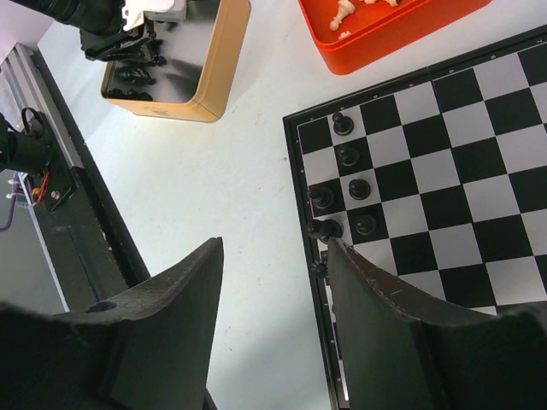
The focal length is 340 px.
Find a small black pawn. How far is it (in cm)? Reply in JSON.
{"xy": [365, 222], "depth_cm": 32.3}
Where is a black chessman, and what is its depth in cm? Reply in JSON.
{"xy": [321, 196], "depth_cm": 32.5}
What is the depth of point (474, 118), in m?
0.301
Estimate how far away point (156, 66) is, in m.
0.507
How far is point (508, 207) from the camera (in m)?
0.280
